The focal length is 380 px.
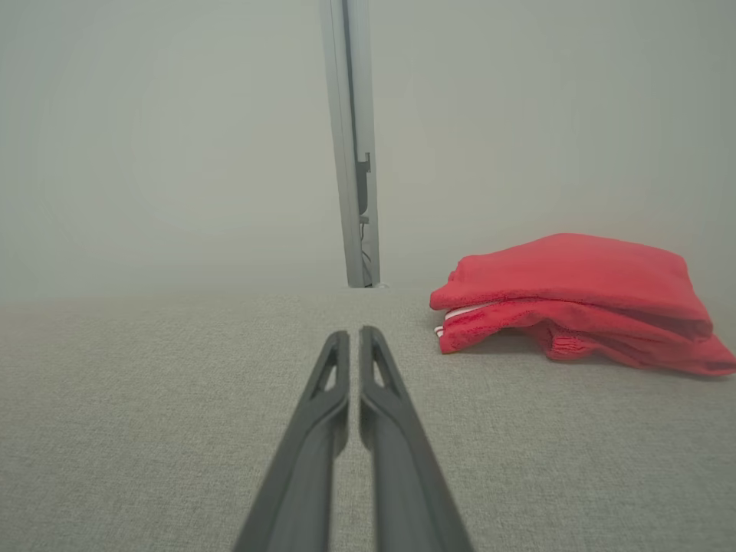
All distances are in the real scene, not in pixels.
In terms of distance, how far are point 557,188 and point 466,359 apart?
0.495 meters

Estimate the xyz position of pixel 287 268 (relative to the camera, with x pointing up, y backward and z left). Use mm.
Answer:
(14, -778, 166)

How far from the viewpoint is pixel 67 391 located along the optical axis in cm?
32.4

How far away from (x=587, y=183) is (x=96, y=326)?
779 millimetres

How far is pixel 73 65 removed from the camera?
2.195 ft

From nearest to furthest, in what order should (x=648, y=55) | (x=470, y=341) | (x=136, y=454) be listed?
(x=136, y=454) < (x=470, y=341) < (x=648, y=55)

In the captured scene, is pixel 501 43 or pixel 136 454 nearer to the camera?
pixel 136 454

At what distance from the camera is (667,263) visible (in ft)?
1.102

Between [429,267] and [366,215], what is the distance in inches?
6.35

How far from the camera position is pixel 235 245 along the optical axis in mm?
769

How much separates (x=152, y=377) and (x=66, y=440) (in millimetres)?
82

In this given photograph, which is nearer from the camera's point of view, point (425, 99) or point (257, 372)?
point (257, 372)

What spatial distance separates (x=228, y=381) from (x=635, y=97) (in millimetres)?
733

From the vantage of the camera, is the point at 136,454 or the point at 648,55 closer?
the point at 136,454

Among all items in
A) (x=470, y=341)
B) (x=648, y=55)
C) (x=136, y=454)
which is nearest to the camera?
(x=136, y=454)

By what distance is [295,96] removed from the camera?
2.214ft

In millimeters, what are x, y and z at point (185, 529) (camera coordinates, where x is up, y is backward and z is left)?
(-146, -200, 105)

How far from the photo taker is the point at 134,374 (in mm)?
342

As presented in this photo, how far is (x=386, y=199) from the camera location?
72.7 centimetres

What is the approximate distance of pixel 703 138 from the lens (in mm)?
639

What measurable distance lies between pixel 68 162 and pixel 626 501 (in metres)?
0.974

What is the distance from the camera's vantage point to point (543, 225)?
710 mm

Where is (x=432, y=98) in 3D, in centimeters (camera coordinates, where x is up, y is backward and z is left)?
(29.6, -66.4, -10.6)
